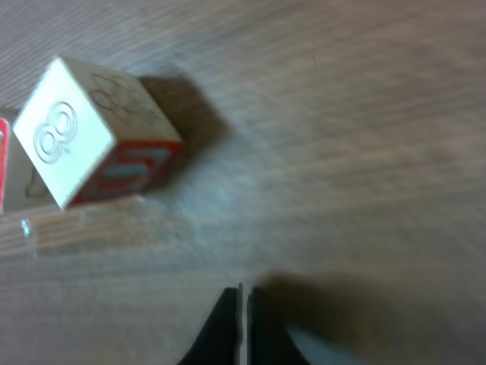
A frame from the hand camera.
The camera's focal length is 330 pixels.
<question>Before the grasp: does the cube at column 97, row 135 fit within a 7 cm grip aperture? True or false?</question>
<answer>True</answer>
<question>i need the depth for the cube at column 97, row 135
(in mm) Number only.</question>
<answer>80</answer>
